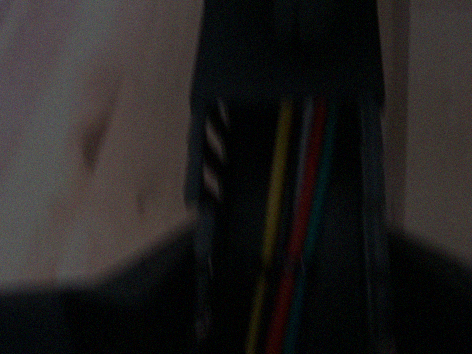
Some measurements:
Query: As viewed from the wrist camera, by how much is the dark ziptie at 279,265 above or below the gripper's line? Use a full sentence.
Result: The up/down move of the end effector in its own frame that lines it up with the dark ziptie at 279,265 is 0.005 m down.
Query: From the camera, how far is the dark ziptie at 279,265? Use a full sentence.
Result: From the viewpoint of this photo, the dark ziptie at 279,265 is 0.101 m away.
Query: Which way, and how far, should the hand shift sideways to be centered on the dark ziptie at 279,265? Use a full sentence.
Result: Seen from the wrist camera, the dark ziptie at 279,265 is offset from the fingertips by 0.004 m left.
